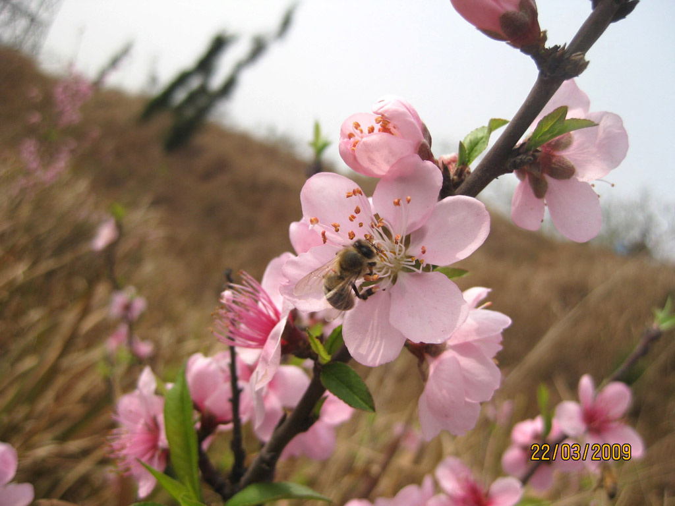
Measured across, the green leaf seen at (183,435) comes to 5 mm.
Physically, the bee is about 16 mm in length.
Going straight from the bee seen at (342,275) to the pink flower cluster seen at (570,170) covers 46 mm.
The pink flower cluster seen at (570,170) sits 89 mm from the camera.
